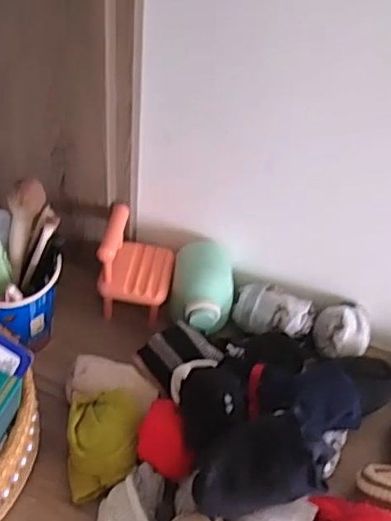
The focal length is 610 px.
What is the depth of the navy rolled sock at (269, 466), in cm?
46.6
